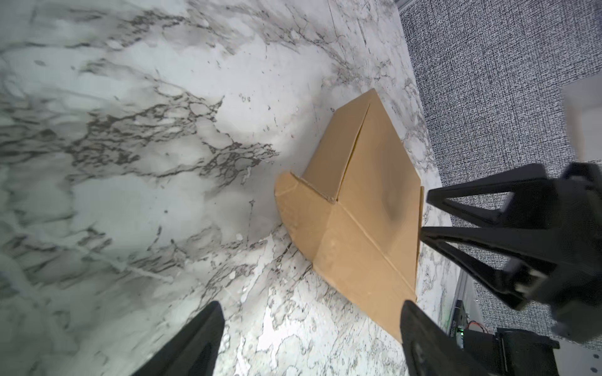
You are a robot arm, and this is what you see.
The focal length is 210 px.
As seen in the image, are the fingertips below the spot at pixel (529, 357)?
no
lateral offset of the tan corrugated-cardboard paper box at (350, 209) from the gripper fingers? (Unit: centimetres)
3.0 centimetres to the right
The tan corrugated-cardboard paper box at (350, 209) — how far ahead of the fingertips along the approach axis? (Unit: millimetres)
65 millimetres
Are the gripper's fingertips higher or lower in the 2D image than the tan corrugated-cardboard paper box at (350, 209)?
lower
